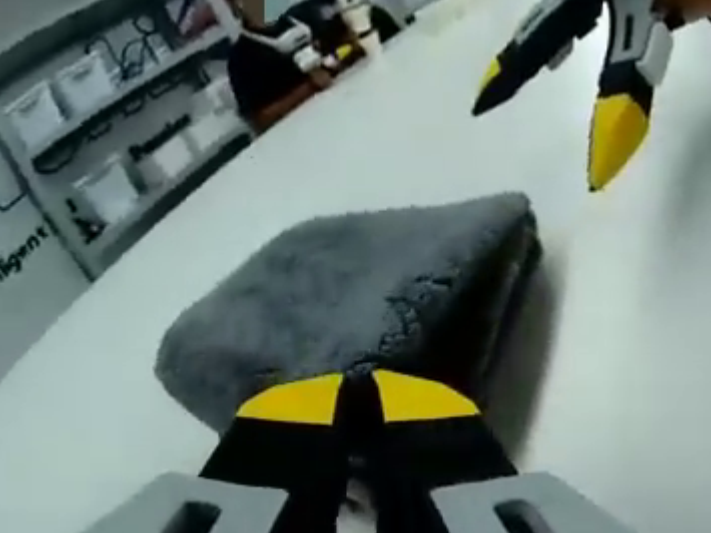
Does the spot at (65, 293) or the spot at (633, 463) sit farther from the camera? spot at (65, 293)
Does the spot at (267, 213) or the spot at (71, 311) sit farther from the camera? spot at (71, 311)
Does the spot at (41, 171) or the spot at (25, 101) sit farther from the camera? spot at (41, 171)
